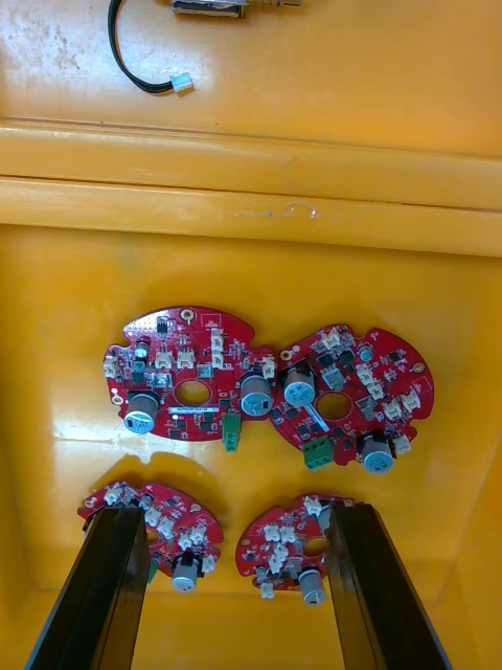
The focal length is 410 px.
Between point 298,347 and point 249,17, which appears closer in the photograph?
point 249,17

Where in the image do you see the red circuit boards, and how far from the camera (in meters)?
(188,383), 0.226 meters

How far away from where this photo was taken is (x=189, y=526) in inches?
10.02

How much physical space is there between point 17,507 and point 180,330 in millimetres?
174

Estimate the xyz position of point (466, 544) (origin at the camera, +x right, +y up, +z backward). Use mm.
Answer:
(155, -150, -278)

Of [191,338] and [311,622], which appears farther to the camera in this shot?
[311,622]

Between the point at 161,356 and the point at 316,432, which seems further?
the point at 316,432

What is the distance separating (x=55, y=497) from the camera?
0.262 metres

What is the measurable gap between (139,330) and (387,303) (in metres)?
0.128

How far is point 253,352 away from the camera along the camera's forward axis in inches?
8.42

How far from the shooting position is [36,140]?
0.164 m

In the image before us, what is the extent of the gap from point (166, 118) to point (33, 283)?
0.104 metres

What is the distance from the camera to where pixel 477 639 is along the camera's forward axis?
0.884 feet

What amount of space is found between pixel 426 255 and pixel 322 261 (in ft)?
0.172

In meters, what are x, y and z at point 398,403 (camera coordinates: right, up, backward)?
(0.088, -0.044, -0.229)

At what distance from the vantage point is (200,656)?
0.267 metres

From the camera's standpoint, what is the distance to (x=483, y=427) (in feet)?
0.804

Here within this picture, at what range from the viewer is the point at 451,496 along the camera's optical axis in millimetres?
265
